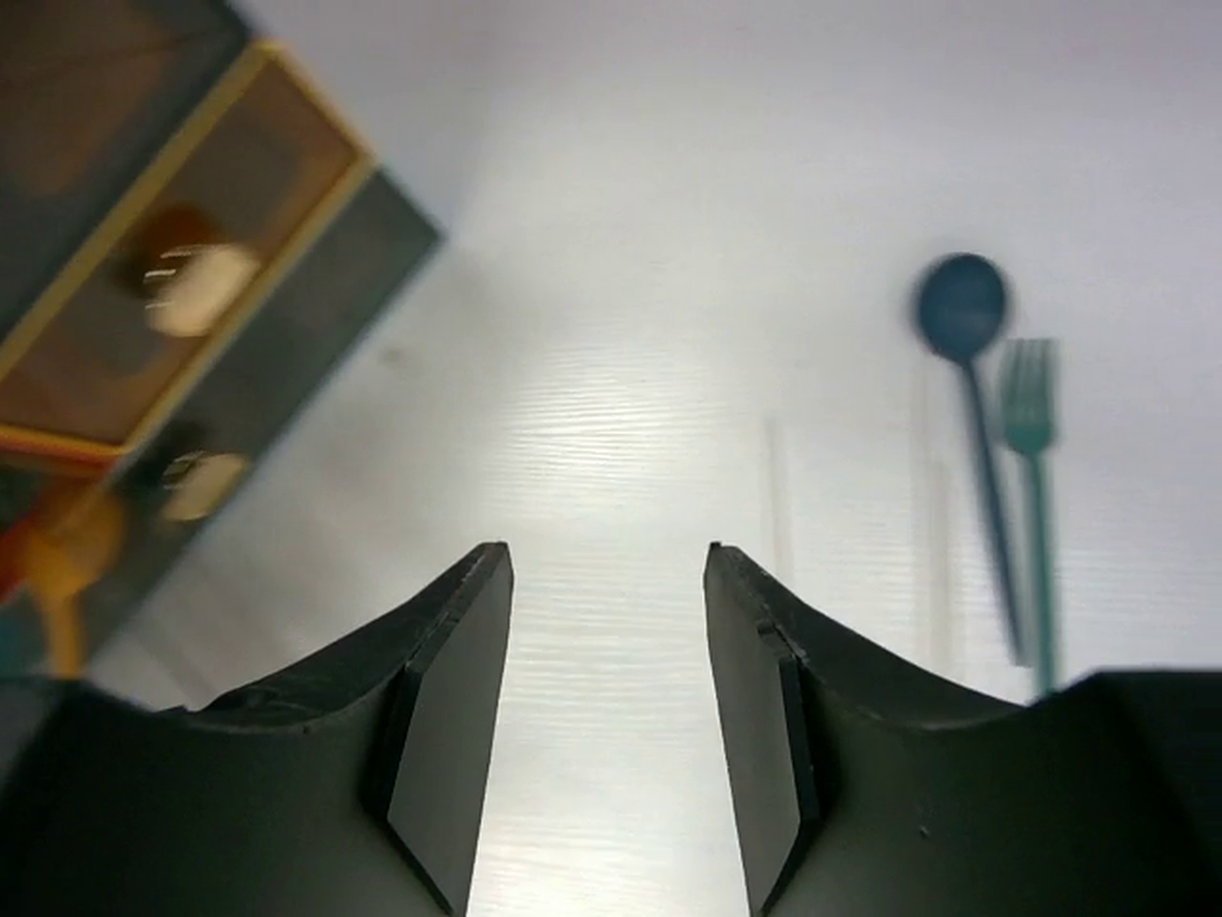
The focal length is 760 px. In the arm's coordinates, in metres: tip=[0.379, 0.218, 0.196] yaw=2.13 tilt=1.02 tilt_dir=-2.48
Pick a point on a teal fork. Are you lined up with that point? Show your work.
Teal fork: pixel (1028, 367)
Where the gripper would land, going straight down: (686, 569)
Gap right in the picture ~ 0.150 m
Gap up in the picture ~ 0.085 m
Picture right, in the arm's axes = (cos(yaw), sin(yaw)) = (cos(2.13), sin(2.13)) = (-0.531, 0.848)
Picture up, in the arm's axes = (-sin(yaw), cos(yaw)) = (-0.848, -0.531)
Move = gap right * picture right + gap up * picture up = 0.150 * (-0.531, 0.848) + 0.085 * (-0.848, -0.531) = (-0.152, 0.082) m
Goal = tip + move = (0.379, 0.218) + (-0.152, 0.082) = (0.227, 0.300) m
Length of the move = sqrt((-0.152)**2 + 0.082**2) = 0.173 m
Lined up (within 0.02 m)? 0.173 >= 0.02, so no
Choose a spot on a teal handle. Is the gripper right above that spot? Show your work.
Teal handle: pixel (1037, 486)
Where the gripper would land, going straight down: (686, 569)
Gap right in the picture ~ 0.150 m
Gap up in the picture ~ 0.034 m
Picture right, in the arm's axes = (cos(yaw), sin(yaw)) = (cos(2.13), sin(2.13)) = (-0.531, 0.848)
Picture up, in the arm's axes = (-sin(yaw), cos(yaw)) = (-0.848, -0.531)
Move = gap right * picture right + gap up * picture up = 0.150 * (-0.531, 0.848) + 0.034 * (-0.848, -0.531) = (-0.108, 0.109) m
Goal = tip + move = (0.379, 0.218) + (-0.108, 0.109) = (0.271, 0.327) m
Length of the move = sqrt((-0.108)**2 + 0.109**2) = 0.153 m
Lined up (within 0.02 m)? 0.153 >= 0.02, so no
